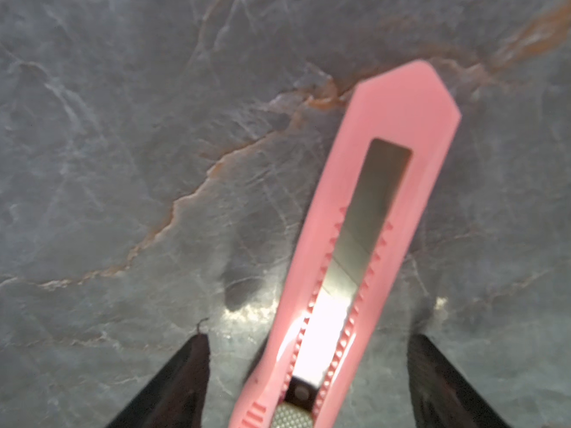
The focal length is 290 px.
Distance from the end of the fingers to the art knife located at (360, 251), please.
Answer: 4.1 centimetres
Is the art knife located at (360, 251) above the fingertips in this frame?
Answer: yes
